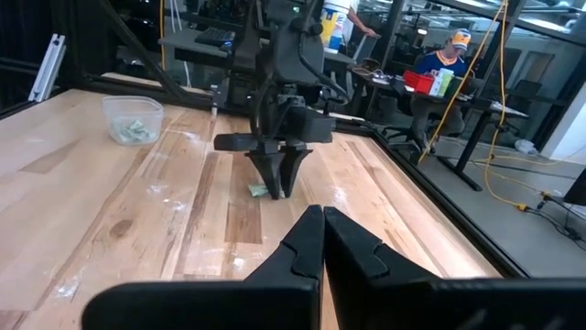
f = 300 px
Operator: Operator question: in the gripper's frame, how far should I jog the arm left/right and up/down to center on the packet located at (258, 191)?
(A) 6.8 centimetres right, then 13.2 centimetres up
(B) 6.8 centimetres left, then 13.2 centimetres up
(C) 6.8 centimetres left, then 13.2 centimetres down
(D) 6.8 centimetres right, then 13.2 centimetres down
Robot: C
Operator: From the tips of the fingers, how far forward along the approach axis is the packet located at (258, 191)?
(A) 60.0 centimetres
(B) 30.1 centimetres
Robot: B
